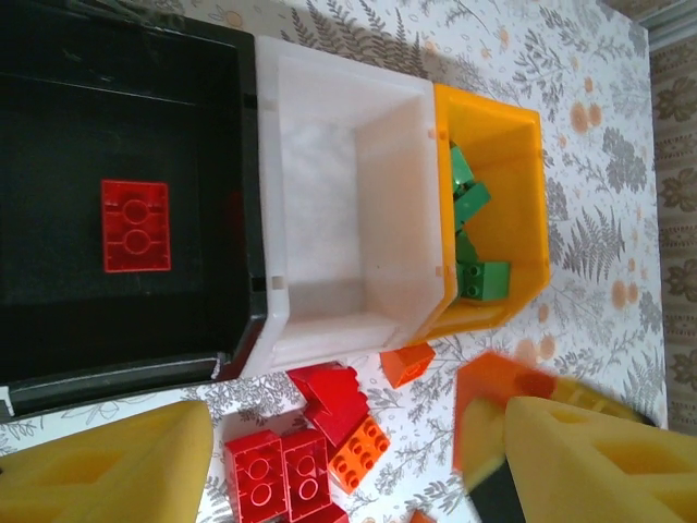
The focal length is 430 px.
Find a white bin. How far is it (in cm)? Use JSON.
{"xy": [350, 158], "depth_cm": 32.8}
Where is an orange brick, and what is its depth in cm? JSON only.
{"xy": [359, 454], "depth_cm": 30.3}
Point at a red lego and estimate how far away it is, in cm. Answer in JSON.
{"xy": [134, 206], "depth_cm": 22.4}
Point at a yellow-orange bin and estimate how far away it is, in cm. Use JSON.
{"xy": [497, 135], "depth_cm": 35.2}
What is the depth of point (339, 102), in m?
0.275
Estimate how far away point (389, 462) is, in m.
0.343
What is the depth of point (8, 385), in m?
0.177
